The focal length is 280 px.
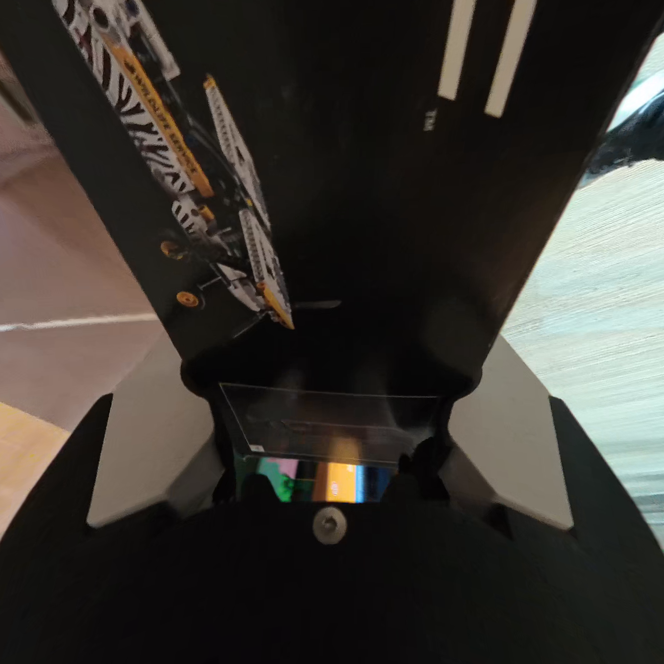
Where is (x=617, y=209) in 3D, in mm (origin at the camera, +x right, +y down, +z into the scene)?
(803, -345, 782)

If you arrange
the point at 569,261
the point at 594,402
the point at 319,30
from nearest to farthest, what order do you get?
the point at 319,30, the point at 569,261, the point at 594,402

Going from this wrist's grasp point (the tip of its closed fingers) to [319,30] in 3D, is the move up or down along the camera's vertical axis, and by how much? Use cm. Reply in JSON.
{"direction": "up", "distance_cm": 2.4}

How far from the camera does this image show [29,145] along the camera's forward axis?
13.5 cm

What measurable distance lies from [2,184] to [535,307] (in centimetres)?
127.9

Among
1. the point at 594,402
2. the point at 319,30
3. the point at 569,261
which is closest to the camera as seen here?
the point at 319,30

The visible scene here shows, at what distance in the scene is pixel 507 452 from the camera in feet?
0.214

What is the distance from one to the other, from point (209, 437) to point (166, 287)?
38 mm

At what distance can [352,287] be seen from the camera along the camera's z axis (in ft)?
0.204

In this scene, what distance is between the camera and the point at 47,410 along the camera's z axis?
1.350 ft

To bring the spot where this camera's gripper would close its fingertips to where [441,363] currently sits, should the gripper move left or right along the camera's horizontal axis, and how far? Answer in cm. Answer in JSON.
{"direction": "right", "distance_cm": 2.9}

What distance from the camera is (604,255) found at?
87.4 cm

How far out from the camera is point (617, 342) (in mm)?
1107

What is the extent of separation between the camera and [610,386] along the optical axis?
1.279 meters

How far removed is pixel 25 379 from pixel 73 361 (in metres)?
0.101

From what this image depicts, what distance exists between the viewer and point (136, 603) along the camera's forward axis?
0.041 m

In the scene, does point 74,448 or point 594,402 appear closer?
point 74,448

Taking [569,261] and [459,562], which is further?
[569,261]

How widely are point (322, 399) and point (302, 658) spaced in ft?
0.185

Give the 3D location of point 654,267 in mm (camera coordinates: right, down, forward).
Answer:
(1028, -207, 888)

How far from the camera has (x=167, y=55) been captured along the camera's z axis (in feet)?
0.129

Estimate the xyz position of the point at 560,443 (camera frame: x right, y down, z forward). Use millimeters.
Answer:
(55, 27, 67)

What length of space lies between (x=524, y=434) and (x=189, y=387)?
92mm

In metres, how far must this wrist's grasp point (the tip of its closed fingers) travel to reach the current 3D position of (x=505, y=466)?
0.108

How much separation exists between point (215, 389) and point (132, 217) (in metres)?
0.054

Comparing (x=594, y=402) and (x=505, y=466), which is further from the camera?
(x=594, y=402)

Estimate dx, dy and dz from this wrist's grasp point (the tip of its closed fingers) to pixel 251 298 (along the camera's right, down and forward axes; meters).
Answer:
(-0.019, 0.008, -0.085)
